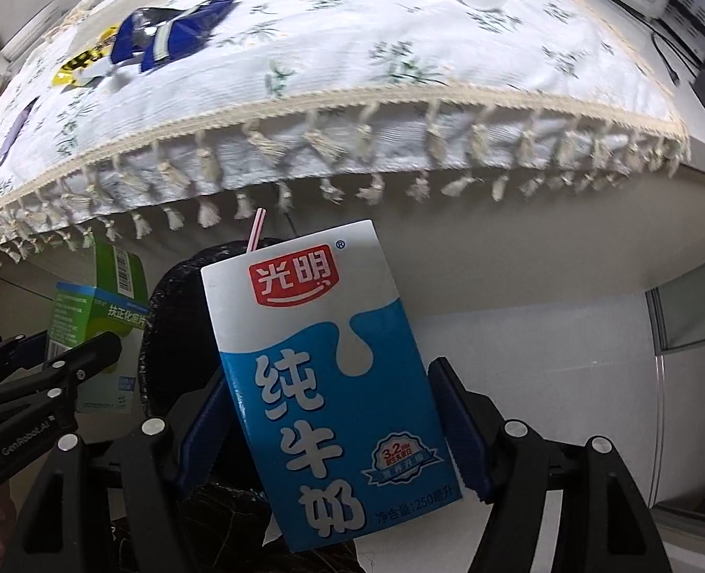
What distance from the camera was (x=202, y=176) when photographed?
0.174 meters

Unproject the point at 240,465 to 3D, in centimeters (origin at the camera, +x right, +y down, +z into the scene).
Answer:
(-12.3, 20.1, 30.5)

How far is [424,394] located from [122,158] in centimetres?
20.0

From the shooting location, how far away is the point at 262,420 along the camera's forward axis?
92 mm

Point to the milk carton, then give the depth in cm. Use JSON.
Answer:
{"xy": [330, 386], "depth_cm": 9.7}

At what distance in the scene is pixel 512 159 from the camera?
0.555 feet

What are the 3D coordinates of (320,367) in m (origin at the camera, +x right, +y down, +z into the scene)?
(-0.010, 0.025, 0.099)

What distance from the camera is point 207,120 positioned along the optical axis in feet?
0.448

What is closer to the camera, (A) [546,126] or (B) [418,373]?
(B) [418,373]

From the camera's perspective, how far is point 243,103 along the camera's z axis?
133 millimetres

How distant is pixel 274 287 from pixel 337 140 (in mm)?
97

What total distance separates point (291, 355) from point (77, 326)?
0.137 metres

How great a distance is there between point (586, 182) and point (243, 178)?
0.263 metres

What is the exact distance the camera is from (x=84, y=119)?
125 mm

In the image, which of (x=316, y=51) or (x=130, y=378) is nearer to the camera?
(x=316, y=51)

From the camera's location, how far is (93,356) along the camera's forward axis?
12.6 centimetres

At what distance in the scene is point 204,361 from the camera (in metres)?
0.397

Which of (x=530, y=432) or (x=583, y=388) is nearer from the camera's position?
(x=530, y=432)
